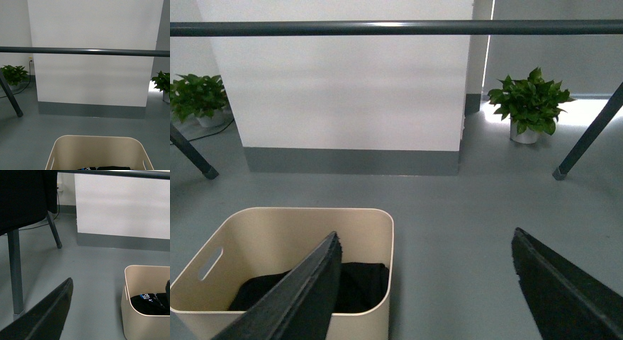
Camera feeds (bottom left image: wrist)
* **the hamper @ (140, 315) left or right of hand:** Right.
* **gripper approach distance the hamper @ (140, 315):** 22.7 centimetres.
